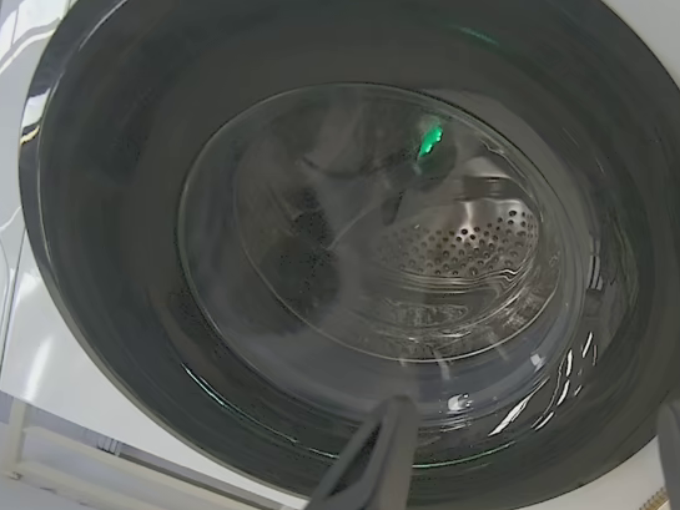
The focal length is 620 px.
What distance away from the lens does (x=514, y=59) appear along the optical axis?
33.5cm

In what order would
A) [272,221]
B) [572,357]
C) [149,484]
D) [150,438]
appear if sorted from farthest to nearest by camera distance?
[149,484] → [150,438] → [272,221] → [572,357]

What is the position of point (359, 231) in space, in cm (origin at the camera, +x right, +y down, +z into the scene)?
(1.7, -1.9, 50.9)

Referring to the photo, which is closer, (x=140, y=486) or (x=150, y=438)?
(x=150, y=438)

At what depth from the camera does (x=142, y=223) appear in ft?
1.577

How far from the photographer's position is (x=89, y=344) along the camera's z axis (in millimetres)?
512

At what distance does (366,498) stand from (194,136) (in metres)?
0.394

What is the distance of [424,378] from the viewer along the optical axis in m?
0.548

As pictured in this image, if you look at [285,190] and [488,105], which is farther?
[285,190]

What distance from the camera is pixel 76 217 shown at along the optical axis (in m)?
0.467

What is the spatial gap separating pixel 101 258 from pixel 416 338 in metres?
0.239

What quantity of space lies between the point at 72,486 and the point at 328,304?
1474 mm

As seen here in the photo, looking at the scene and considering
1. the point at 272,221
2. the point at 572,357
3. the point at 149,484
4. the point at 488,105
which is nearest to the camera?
the point at 488,105

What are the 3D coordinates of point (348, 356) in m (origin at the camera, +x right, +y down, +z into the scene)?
(0.008, 0.087, 0.559)

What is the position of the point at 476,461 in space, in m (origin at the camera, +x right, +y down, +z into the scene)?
(0.110, 0.172, 0.505)

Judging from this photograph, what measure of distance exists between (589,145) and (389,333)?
0.855ft

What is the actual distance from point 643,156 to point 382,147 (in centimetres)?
18.9

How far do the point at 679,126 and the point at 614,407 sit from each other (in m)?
0.221

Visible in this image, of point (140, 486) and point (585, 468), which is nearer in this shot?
point (585, 468)

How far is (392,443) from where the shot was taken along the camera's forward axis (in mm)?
94

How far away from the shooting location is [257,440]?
1.802ft

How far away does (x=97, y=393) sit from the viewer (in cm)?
58.3

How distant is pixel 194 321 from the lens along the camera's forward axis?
523mm
